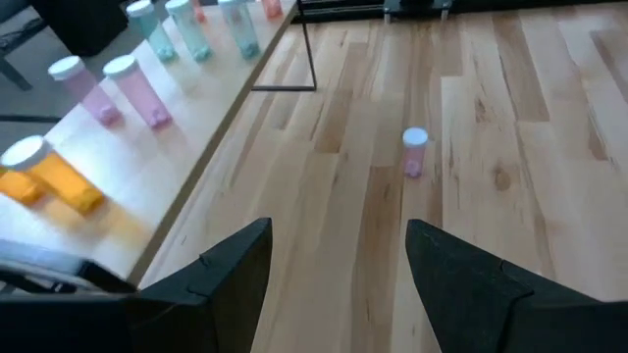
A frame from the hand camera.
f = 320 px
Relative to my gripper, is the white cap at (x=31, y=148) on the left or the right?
left
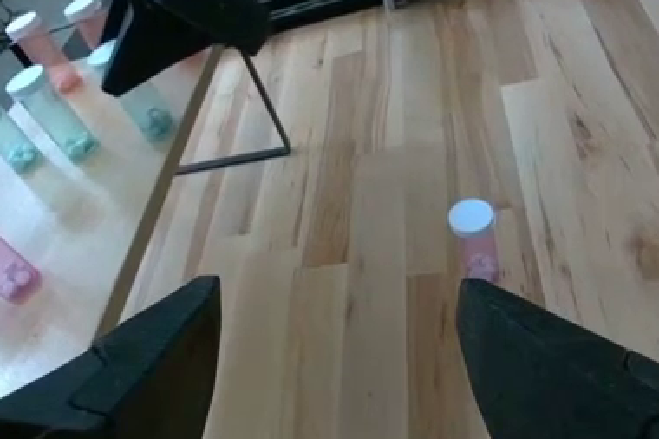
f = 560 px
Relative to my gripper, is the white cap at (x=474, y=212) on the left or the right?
right
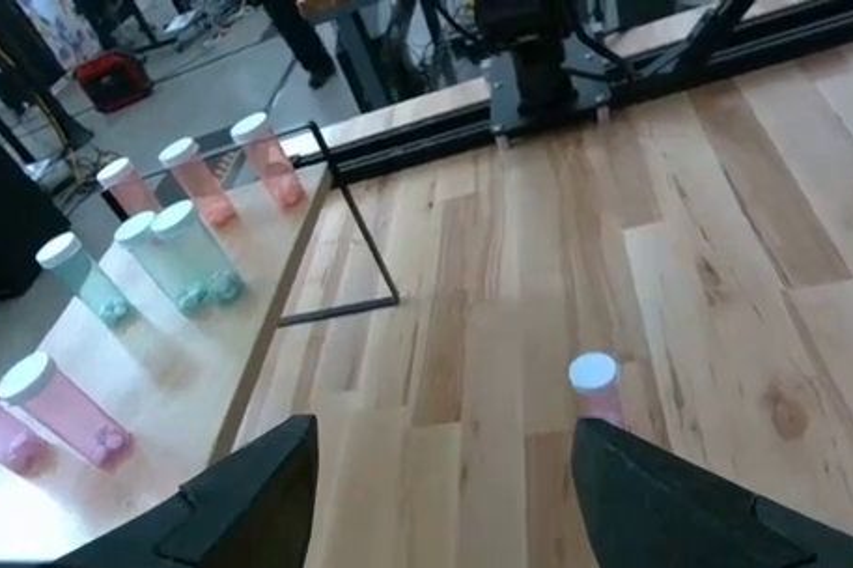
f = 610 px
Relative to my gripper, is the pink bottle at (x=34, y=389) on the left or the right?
left
